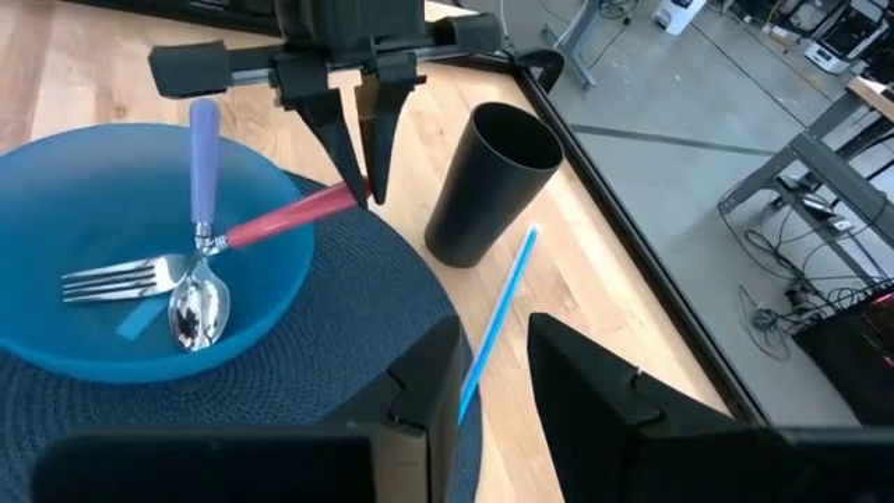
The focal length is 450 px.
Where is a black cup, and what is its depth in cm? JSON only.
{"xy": [488, 178], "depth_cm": 32.2}
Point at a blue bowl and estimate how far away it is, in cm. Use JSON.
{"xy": [84, 196], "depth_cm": 27.2}
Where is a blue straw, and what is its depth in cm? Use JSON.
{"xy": [495, 327], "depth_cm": 37.5}
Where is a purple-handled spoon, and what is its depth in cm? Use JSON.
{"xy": [196, 310], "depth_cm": 27.3}
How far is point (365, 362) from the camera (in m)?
0.31
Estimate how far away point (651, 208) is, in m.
2.26
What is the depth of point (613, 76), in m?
3.17
